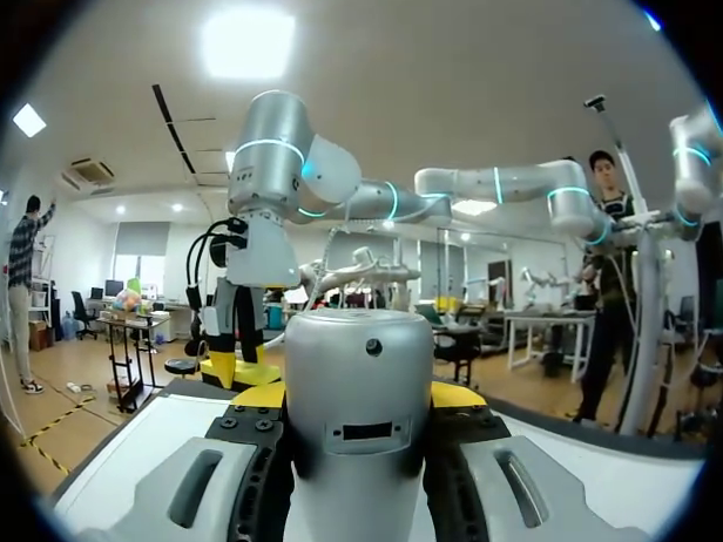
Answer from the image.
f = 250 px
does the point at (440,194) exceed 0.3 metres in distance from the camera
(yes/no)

Yes.

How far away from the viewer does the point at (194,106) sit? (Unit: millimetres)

1508 millimetres.

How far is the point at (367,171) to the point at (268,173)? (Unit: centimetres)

316.6 centimetres.

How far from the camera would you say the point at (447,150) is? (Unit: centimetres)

255.1 centimetres.

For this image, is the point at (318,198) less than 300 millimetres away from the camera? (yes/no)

No.

